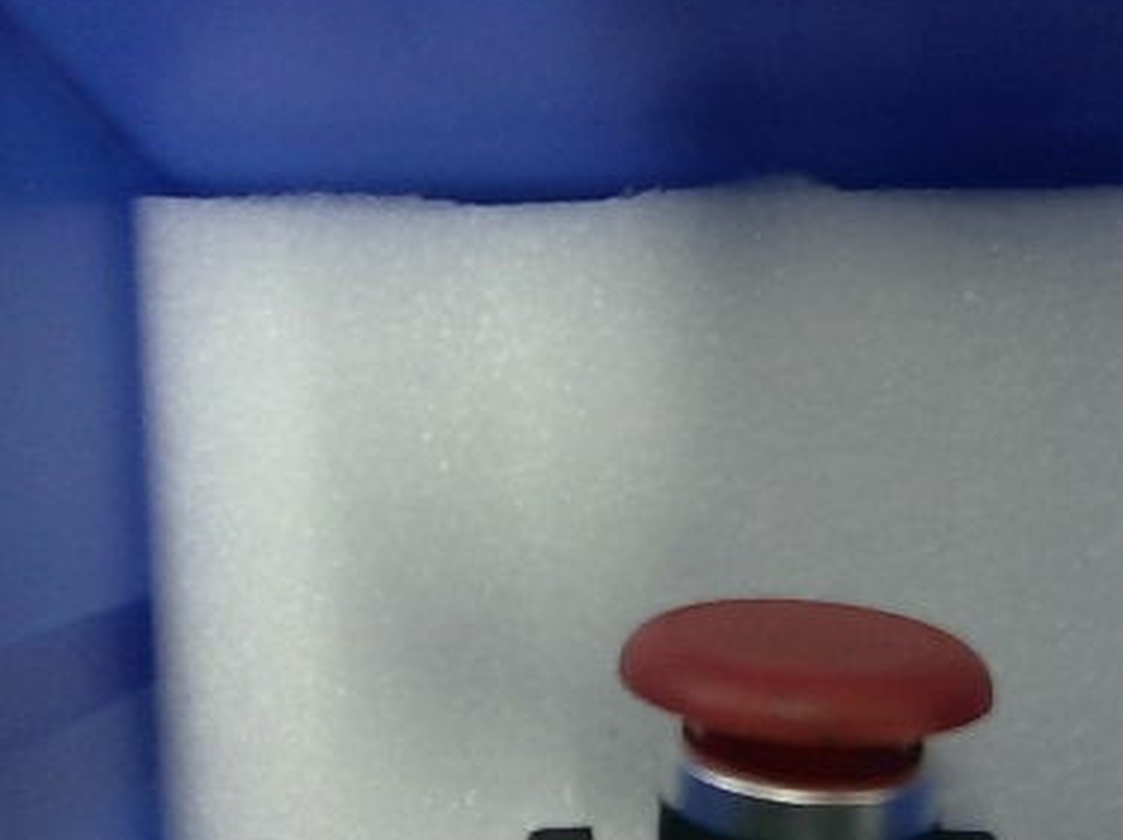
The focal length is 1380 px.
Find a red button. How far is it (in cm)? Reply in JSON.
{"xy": [827, 678], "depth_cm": 12.6}
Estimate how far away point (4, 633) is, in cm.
15.1
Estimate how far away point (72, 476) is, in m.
0.165
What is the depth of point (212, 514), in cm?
18.2
